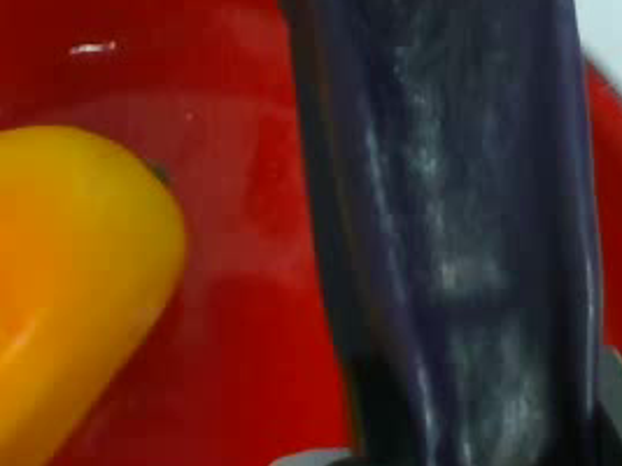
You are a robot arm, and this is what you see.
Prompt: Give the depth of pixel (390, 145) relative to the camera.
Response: Around 16.5 centimetres.

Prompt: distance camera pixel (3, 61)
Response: Around 30.7 centimetres.

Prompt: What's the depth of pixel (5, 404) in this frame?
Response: Around 25.3 centimetres.

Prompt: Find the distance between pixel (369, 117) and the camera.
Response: Around 16.5 centimetres.

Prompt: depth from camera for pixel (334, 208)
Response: Around 17.7 centimetres.

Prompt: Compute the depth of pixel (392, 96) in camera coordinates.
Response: Around 16.5 centimetres.

